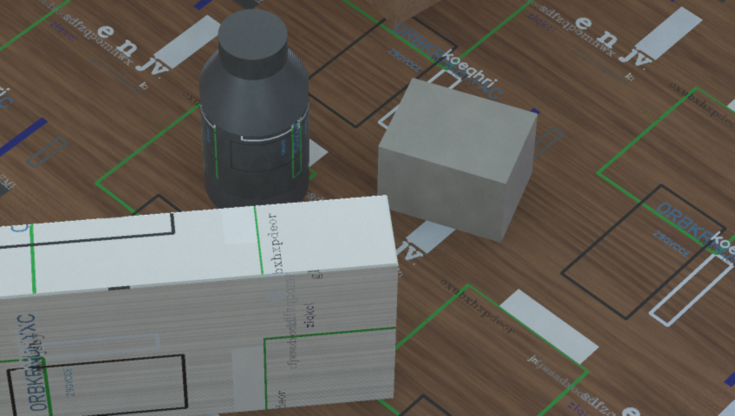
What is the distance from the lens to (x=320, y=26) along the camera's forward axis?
1281mm

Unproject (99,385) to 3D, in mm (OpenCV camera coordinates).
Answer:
(-112, 74, 1109)

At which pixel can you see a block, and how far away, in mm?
[456,159], 1174 mm

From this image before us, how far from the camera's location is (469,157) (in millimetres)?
1175

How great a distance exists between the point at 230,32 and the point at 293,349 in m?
0.143

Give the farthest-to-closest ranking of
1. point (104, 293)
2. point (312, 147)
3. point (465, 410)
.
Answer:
point (312, 147) → point (465, 410) → point (104, 293)

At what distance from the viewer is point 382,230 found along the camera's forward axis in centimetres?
108.1

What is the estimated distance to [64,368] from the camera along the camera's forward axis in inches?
43.21

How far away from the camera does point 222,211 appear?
108.6 centimetres

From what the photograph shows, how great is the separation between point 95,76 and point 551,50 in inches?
8.58

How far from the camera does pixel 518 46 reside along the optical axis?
127.5cm

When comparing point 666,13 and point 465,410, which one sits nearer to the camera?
point 465,410

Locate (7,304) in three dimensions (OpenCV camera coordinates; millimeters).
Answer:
(-144, 39, 1060)

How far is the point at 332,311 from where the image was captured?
3.572ft

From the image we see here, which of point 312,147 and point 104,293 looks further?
point 312,147

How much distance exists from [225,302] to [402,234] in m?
0.146

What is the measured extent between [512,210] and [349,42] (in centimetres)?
13.1

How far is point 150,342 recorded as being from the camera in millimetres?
1091
